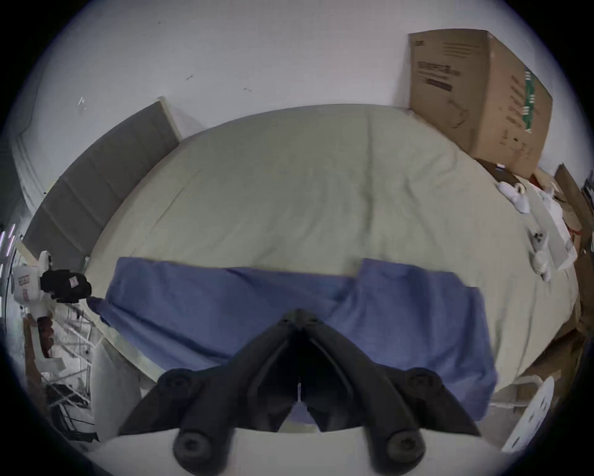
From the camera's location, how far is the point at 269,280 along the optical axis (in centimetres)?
21.9

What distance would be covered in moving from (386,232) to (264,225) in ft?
0.625

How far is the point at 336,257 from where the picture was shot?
227mm

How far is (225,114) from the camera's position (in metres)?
0.859

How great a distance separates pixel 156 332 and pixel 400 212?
423 millimetres

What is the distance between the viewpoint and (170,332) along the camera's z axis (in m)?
0.181

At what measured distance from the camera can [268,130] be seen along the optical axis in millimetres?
577

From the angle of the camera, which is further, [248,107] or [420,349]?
[248,107]

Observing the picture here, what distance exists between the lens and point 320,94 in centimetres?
74.8

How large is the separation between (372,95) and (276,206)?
95.1 cm

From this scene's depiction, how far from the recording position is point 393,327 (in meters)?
0.153

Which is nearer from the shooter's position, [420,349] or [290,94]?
[420,349]

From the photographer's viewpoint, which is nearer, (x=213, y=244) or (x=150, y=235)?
(x=213, y=244)

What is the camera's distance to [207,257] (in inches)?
10.32

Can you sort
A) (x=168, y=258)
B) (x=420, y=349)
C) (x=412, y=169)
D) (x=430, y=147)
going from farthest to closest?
(x=430, y=147), (x=412, y=169), (x=168, y=258), (x=420, y=349)

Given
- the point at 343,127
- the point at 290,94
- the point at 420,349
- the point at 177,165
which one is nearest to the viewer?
the point at 420,349

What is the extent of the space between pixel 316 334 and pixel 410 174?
0.379m

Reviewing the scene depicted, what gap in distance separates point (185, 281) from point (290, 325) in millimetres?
231

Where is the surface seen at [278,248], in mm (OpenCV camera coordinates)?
(-27, 14, 252)

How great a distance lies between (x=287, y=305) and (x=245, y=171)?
34.3cm

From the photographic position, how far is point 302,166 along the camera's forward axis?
0.372 meters

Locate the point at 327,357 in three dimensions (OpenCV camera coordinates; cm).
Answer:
(1.3, 5.0, 6.2)

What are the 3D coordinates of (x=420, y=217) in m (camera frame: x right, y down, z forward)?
(0.202, -0.034, 0.242)
